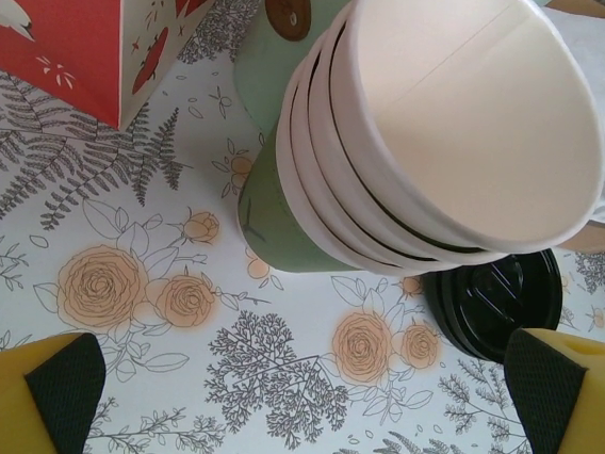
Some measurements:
Does the end effector have to travel left to line up with the flat black lid seen at (494, 300)? (yes/no) no
